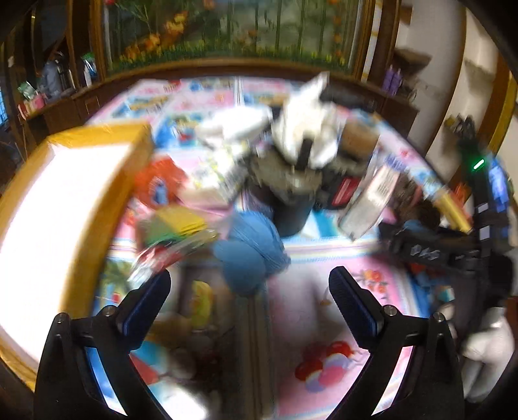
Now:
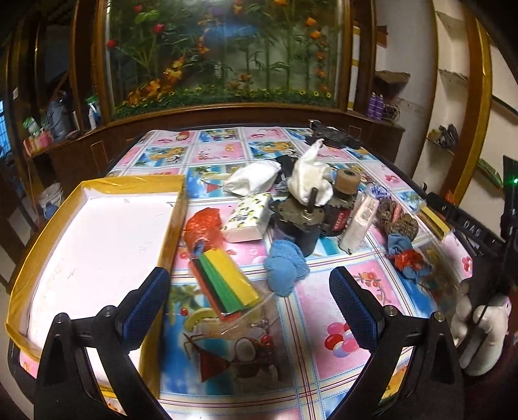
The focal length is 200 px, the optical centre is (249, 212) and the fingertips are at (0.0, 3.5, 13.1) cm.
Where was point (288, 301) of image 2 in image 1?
[252, 304]
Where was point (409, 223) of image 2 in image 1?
[429, 210]
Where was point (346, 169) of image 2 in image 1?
[358, 124]
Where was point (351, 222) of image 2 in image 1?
[360, 195]
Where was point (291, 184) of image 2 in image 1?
[276, 132]
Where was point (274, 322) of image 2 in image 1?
[226, 332]
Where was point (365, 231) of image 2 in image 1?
[378, 211]
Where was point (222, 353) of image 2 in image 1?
[153, 362]
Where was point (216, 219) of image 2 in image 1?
[170, 175]
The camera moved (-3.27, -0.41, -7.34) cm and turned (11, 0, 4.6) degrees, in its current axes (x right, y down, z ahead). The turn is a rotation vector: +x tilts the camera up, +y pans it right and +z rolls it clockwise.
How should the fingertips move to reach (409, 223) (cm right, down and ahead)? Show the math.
Same point in image 1: (429, 210)
Lens distortion: too large to triangulate
Depth by eye ≈ 22.6 cm
Right of the camera ≈ 23.7 cm
Down from the camera ≈ 1.6 cm
Offset = (right, down, depth) − fingertips = (23.7, 1.6, 22.6) − (0.0, 3.5, 13.1) = (23.7, -1.9, 9.5) cm
Between the fingers? no
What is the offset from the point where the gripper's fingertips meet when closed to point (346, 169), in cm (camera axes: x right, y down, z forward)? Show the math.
Same point in image 1: (358, 124)
Lens distortion: too large to triangulate
Depth by eye ≈ 23.4 cm
Right of the camera ≈ 12.6 cm
Down from the camera ≈ -5.5 cm
Offset = (right, down, depth) − fingertips = (12.6, -5.5, 23.4) − (0.0, 3.5, 13.1) = (12.6, -9.0, 10.3) cm
Between the fingers? no
